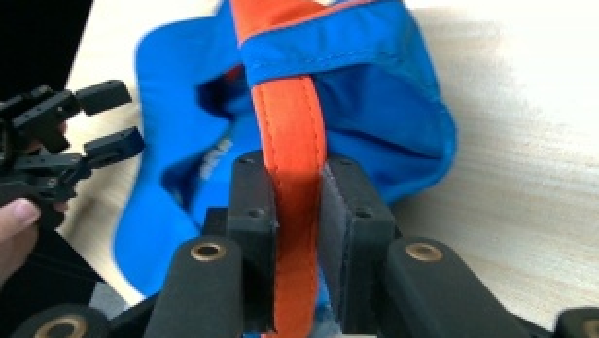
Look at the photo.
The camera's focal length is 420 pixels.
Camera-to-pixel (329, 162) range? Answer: 11.3 centimetres
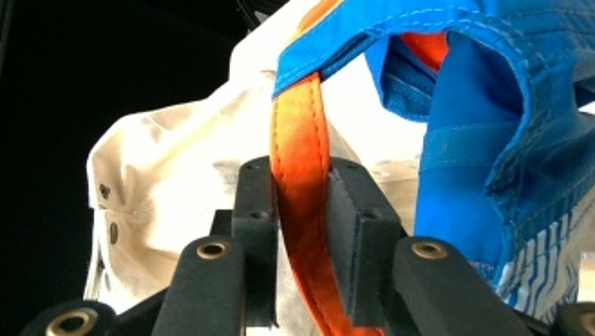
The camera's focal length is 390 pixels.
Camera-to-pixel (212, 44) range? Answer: 165.3 centimetres
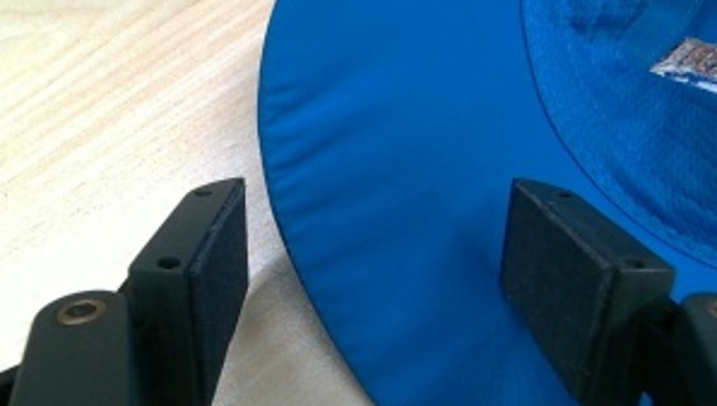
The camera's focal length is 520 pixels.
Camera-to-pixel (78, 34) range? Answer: 14.5 centimetres
